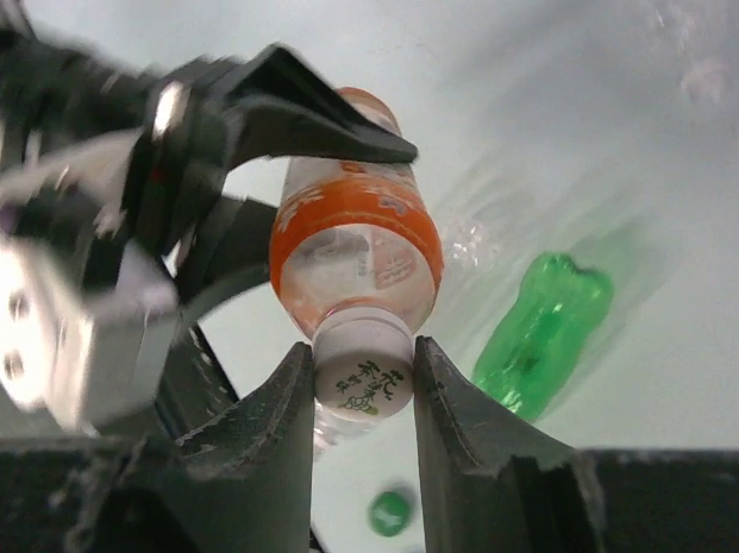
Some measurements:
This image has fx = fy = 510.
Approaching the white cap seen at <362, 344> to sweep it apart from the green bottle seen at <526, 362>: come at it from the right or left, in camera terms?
right

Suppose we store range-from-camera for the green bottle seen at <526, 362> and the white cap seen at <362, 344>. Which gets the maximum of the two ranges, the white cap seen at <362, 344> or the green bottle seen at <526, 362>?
the green bottle

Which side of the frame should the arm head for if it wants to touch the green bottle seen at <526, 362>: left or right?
right

